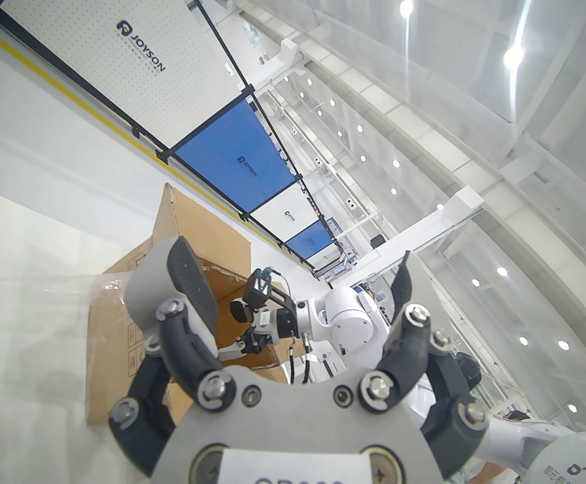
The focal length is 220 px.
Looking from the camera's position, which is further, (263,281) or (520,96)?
(520,96)

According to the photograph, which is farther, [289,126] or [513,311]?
[289,126]

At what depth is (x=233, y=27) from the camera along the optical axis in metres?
7.85

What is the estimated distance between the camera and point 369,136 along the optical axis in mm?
9233

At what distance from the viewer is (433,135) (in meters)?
7.67

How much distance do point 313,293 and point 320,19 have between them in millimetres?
10909

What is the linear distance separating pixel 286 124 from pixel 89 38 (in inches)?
353.30

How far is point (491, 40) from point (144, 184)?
859.3 centimetres

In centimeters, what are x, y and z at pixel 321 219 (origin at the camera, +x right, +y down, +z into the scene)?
(50.6, -48.8, 464.6)

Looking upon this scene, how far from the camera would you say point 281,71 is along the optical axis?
892.4 cm

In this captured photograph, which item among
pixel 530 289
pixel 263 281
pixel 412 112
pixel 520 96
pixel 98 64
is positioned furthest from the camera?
pixel 412 112

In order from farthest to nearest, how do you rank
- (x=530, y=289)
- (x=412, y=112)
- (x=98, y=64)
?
(x=412, y=112)
(x=530, y=289)
(x=98, y=64)

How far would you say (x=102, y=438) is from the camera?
27.4 centimetres

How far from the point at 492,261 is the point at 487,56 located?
251.88 inches

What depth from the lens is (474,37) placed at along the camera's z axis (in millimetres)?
5228

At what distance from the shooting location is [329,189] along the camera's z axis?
30.130 ft

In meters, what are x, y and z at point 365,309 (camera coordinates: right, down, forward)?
(0.120, 0.118, 0.386)

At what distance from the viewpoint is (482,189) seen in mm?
6727

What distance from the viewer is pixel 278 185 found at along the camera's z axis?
3.36 m

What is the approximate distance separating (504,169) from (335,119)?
6755 mm

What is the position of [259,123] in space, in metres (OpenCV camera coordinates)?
(-0.438, -1.353, 2.444)

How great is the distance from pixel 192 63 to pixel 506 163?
9.44 metres

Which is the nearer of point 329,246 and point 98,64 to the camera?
point 98,64
